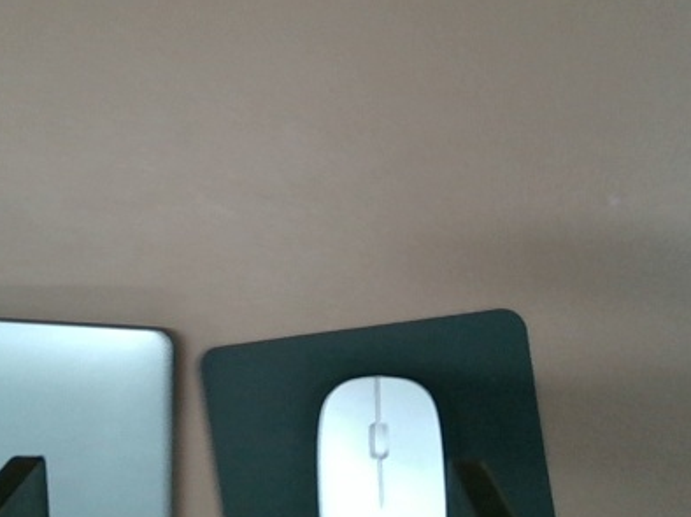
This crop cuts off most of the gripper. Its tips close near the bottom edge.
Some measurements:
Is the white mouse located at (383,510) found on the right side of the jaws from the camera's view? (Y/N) Y.
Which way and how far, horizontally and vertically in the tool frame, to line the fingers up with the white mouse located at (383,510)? Right 0.052 m / down 0.073 m.
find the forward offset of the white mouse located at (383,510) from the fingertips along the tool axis 0.137 m.
